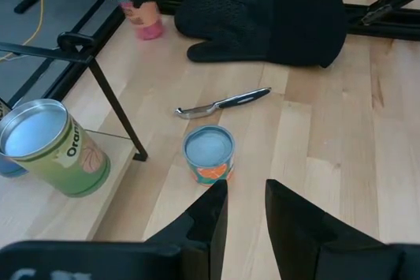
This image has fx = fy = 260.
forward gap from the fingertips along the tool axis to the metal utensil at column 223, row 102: 0.31 m.
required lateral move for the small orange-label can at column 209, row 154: Left.
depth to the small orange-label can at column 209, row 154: 0.32 m.
